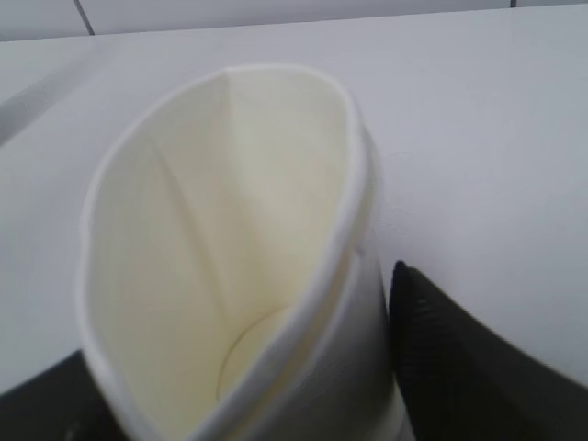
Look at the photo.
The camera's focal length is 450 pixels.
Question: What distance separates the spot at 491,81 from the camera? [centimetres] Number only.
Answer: 25.1

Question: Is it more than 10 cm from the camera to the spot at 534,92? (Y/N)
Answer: Y

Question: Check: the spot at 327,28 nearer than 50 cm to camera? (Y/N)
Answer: Y

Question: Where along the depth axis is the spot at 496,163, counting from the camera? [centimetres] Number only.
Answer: 20.1

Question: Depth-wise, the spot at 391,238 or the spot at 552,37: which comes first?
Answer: spot at 391,238

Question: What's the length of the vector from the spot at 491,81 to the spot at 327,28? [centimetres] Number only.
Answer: 15.5

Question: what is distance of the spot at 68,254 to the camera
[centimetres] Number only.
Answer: 22.0

